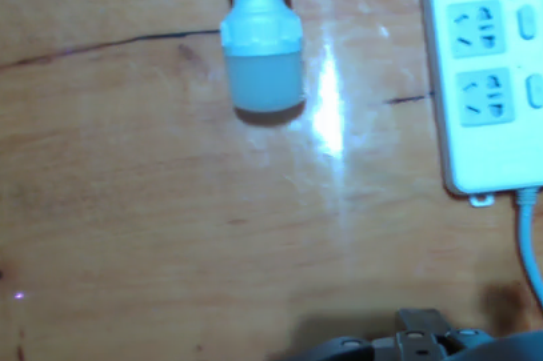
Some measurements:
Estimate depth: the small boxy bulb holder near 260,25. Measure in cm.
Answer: About 34.7cm from the camera.
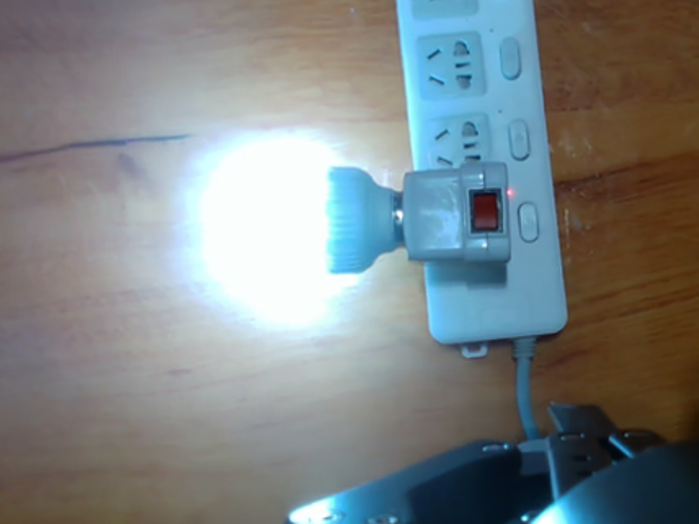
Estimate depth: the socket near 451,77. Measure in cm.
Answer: About 37.7cm from the camera.
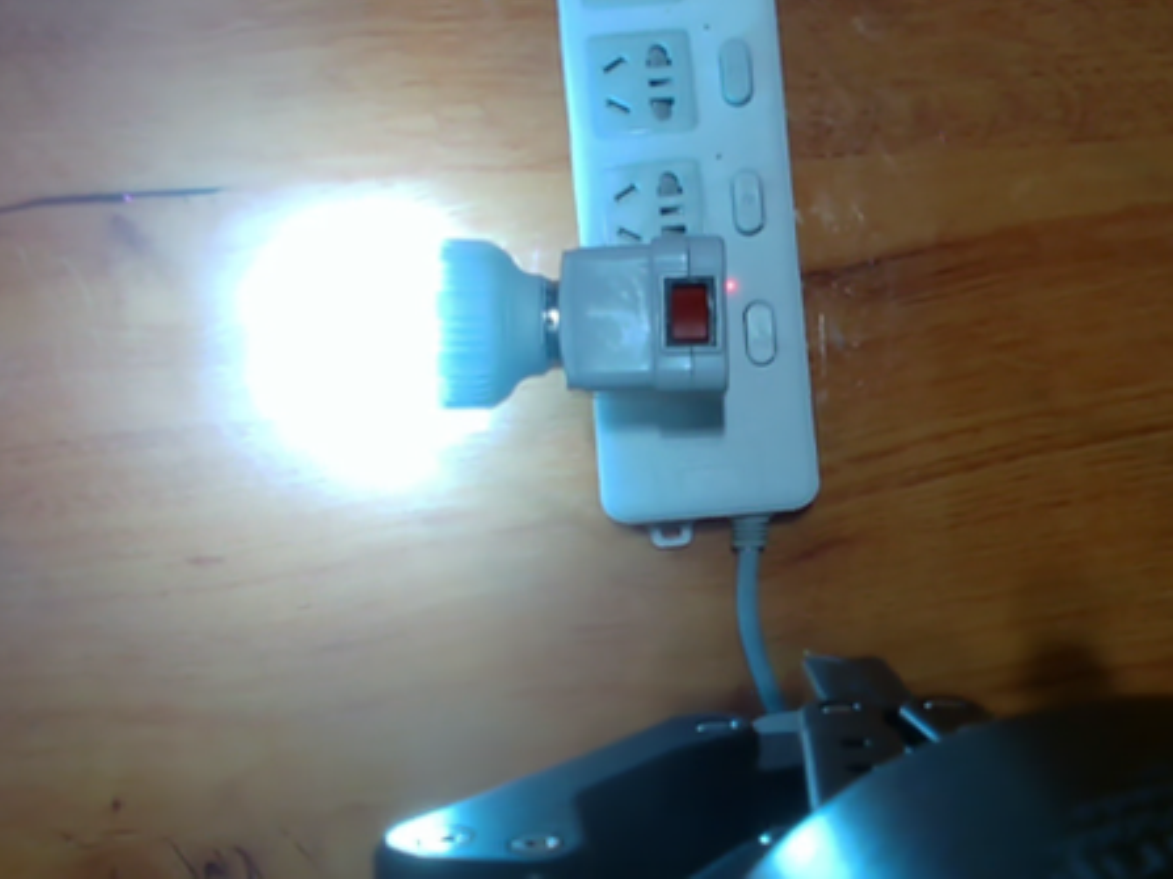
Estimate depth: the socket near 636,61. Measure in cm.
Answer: About 38.1cm from the camera.
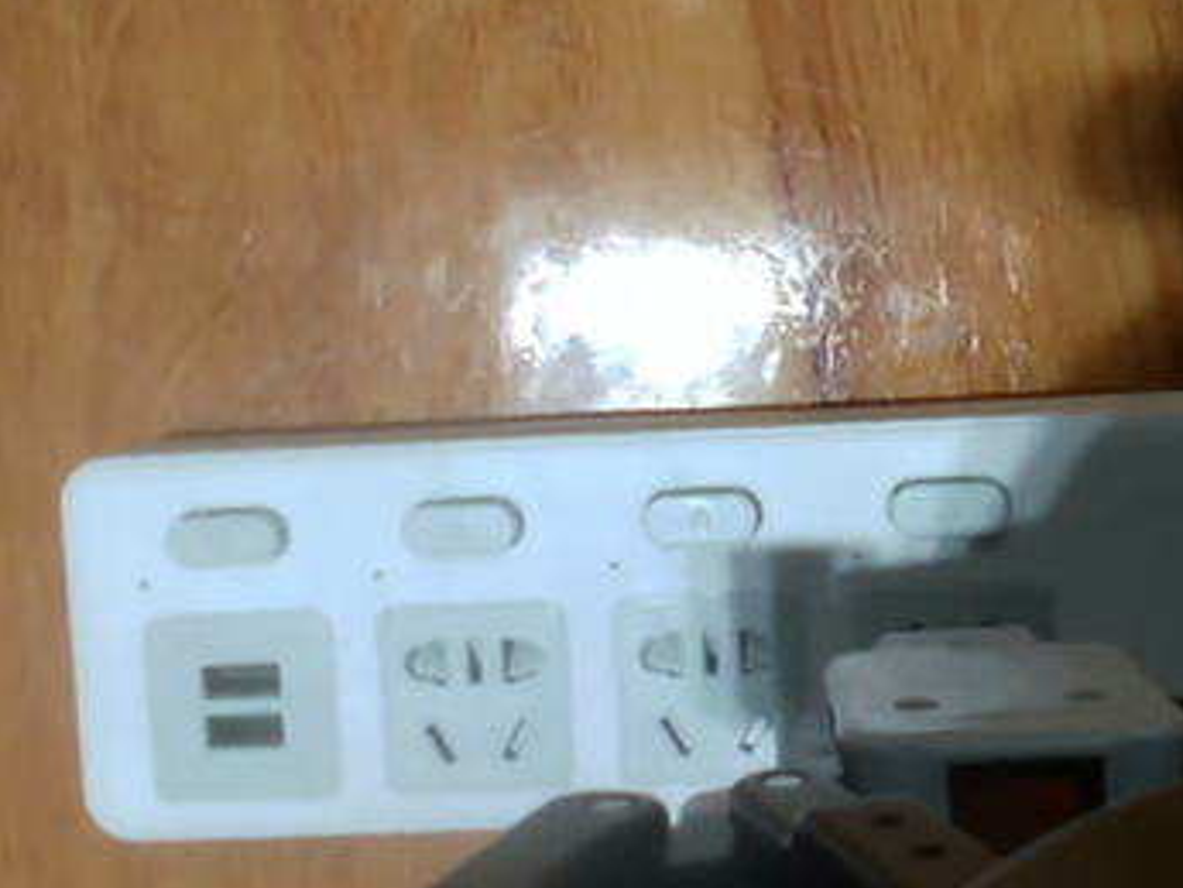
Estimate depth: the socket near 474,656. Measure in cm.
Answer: About 27.0cm from the camera.
